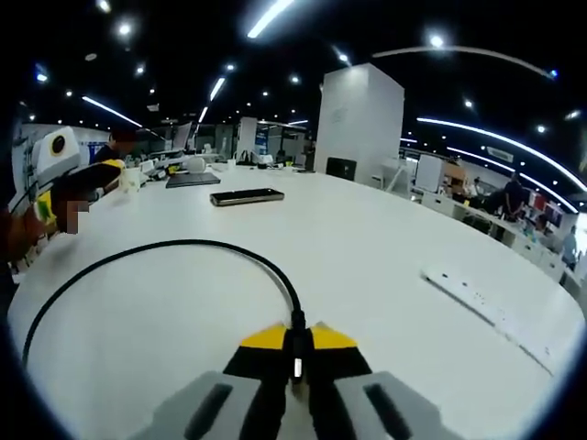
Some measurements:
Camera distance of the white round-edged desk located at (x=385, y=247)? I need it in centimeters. ~27.1cm
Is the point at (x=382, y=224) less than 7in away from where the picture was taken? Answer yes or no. no
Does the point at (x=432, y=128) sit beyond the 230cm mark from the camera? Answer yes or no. yes
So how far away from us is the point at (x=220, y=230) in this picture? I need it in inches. ~10.5in
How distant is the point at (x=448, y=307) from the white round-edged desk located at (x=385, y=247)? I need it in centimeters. ~13.9cm
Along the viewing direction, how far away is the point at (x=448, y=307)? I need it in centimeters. ~14.7cm
